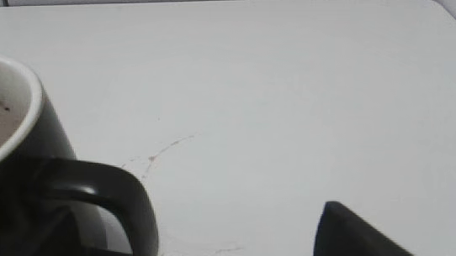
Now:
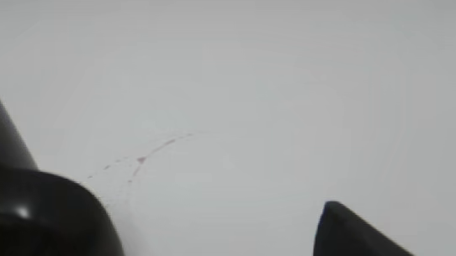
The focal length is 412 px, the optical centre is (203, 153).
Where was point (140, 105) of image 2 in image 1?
[149, 111]
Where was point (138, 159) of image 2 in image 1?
[149, 158]
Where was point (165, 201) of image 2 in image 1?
[175, 191]
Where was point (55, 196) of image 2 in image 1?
[111, 179]
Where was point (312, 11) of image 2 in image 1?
[297, 25]
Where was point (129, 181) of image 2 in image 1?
[144, 176]
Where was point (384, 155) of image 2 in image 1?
[357, 150]
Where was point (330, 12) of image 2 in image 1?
[312, 25]
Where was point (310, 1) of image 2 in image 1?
[294, 16]
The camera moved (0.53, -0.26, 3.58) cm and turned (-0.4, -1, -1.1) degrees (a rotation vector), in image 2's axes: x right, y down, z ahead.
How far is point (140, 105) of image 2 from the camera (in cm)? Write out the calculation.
In image 1: (149, 111)
Lens distortion: small
Without the rotation = (149, 111) rotated by (0.4, 1, 1.1) degrees = (157, 107)
Shift in x = 157 − 140 = 17 px
Pixels from centre = 157 − 203 = -46 px
Depth = (focal length × move right − pixels from centre × move ahead) ÷ shift = (412 × 0.53 − (-46) × 3.58) ÷ 17 = (218.36 − (-164.68)) ÷ 17 = 383.04 ÷ 17 = 22.5 cm
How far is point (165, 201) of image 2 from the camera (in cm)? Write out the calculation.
In image 1: (175, 191)
Lens distortion: small
Without the rotation = (175, 191) rotated by (0.4, 1, 1.1) degrees = (182, 188)
Shift in x = 182 − 165 = 17 px
Pixels from centre = 182 − 203 = -21 px
Depth = (focal length × move right − pixels from centre × move ahead) ÷ shift = (412 × 0.53 − (-21) × 3.58) ÷ 17 = (218.36 − (-75.18)) ÷ 17 = 293.54 ÷ 17 = 17.3 cm
